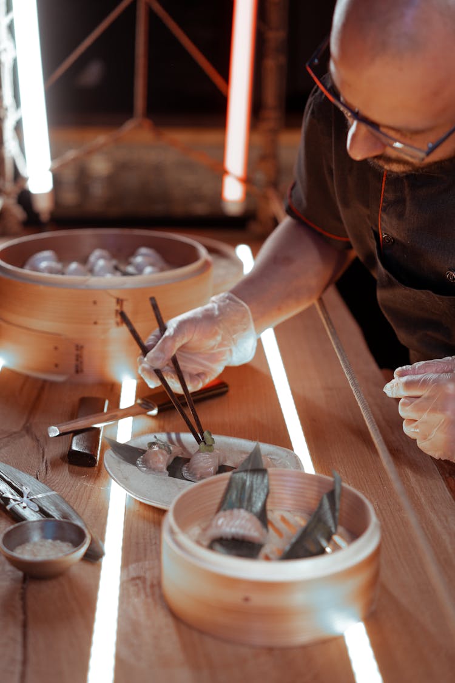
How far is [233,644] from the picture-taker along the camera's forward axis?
1.01 m

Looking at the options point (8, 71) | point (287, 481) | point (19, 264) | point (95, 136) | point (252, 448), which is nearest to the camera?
point (287, 481)

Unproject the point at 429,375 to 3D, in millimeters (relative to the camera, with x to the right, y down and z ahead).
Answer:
(390, 66, 1447)

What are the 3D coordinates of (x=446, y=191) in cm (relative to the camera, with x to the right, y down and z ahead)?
(47, -32, 162)

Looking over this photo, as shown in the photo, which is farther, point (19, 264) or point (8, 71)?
point (8, 71)

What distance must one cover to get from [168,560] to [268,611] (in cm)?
16

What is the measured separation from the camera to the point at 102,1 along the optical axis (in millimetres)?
5590

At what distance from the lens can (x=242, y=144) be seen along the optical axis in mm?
3371

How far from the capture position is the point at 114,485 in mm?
1434

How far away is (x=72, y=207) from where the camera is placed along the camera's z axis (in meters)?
5.65

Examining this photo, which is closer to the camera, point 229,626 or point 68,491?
point 229,626

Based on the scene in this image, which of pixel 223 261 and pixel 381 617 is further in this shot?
pixel 223 261

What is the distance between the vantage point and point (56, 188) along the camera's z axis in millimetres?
5699

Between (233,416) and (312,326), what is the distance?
729mm

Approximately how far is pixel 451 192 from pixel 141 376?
87 cm

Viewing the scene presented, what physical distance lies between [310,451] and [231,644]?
24.8 inches

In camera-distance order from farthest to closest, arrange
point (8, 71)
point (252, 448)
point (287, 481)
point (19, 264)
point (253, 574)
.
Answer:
point (8, 71)
point (19, 264)
point (252, 448)
point (287, 481)
point (253, 574)

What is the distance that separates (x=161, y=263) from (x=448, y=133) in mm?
1184

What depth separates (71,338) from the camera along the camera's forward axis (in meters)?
1.92

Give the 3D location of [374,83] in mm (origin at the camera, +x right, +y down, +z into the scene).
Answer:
(242, -424, 1231)

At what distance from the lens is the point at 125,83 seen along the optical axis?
5902 mm

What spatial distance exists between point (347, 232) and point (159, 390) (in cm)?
64

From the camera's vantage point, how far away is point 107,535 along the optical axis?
4.17 feet
